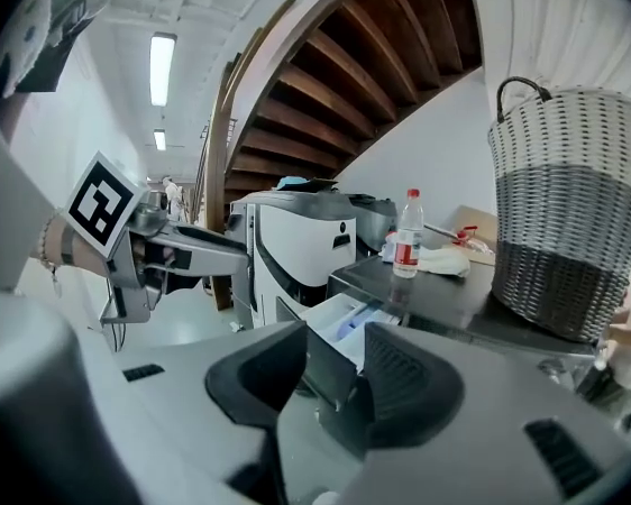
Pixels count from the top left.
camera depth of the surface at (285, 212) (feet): 2.2
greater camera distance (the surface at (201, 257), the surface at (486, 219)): surface at (486, 219)
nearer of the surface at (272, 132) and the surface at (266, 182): surface at (272, 132)
